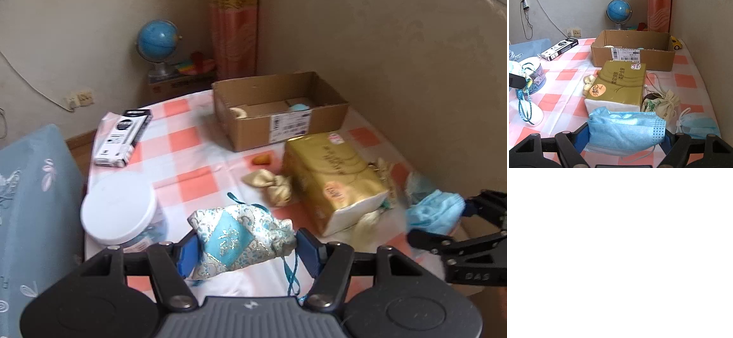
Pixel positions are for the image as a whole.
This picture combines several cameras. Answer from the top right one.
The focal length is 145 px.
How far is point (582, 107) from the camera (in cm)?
30.4
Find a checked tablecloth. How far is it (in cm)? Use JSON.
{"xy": [566, 99], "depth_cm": 32.4}
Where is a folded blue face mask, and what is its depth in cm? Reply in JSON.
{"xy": [627, 128], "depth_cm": 11.7}
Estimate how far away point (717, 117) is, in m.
0.27
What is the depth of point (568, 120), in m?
0.28
